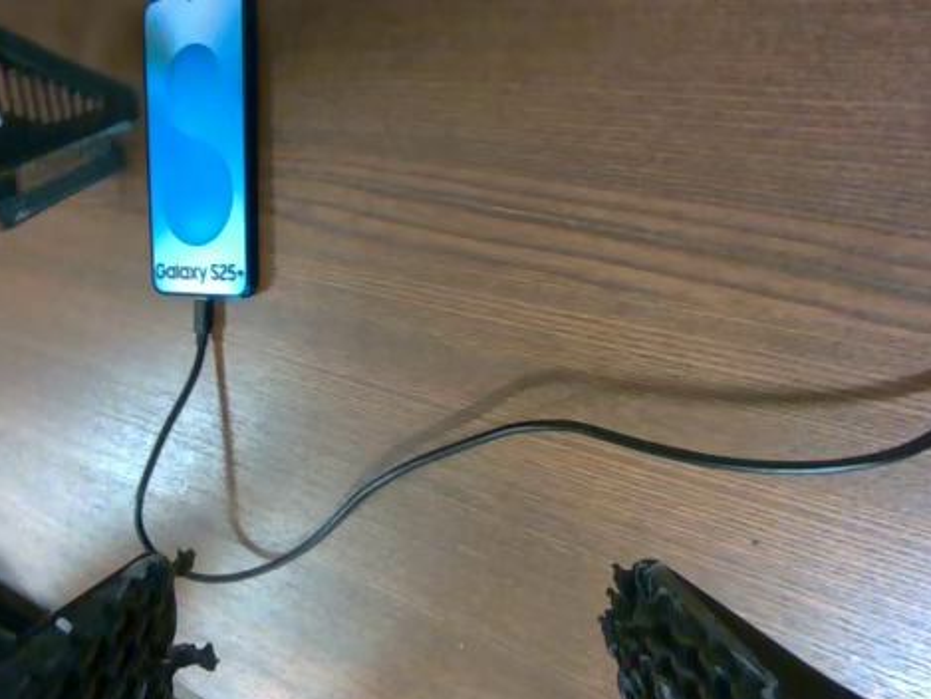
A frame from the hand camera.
1. Calculate the end-effector-frame translation, excluding approach, that aligns the gripper with the phone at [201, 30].
0.100 m left; 0.086 m up
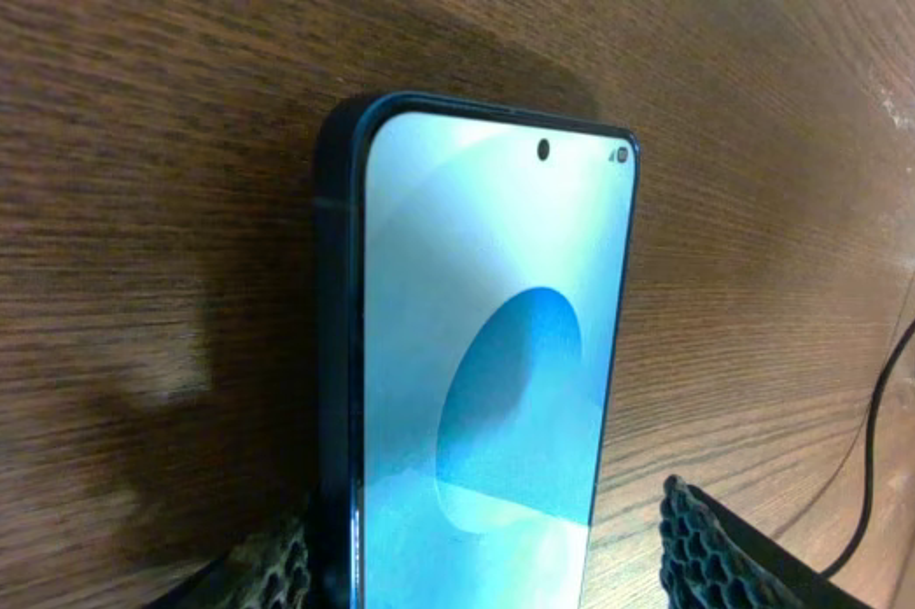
2. Calculate the end-effector-frame translation, excluding approach, that aligns the gripper with the phone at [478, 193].
0.003 m left; 0.052 m up
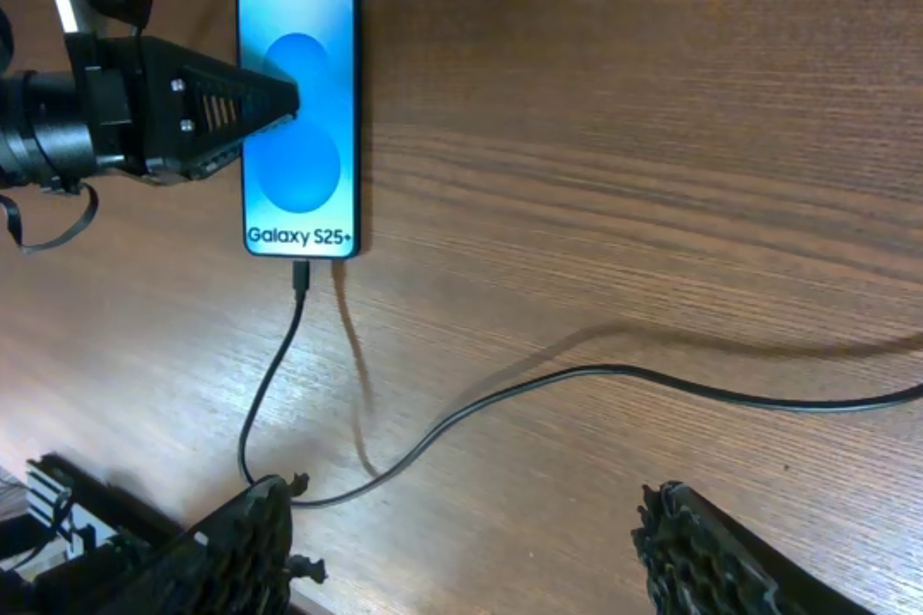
3. Calculate the end-effector-frame translation, excluding approach, that aligns the gripper with the phone.
0.105 m left; 0.083 m up
